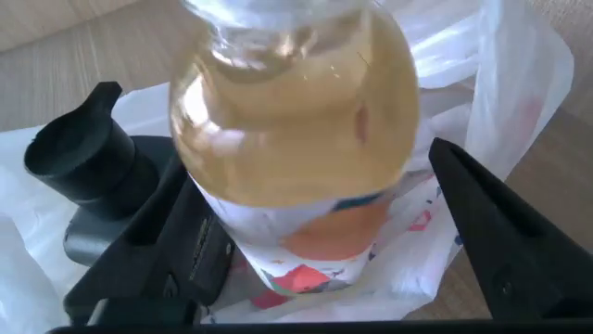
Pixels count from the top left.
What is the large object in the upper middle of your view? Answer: A bottle of pale yellow liquid
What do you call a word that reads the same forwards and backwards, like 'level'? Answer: A word that reads the same in both directions is called a palindrome.
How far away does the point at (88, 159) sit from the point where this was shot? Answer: 10.5 centimetres
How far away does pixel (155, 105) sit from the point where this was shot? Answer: 21.9 centimetres
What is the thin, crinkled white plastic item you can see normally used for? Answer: It is a plastic bag, normally used for carrying things such as shopping.
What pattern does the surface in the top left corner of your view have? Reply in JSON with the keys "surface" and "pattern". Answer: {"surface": "light brown tabletop or floor", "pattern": "wood grain"}
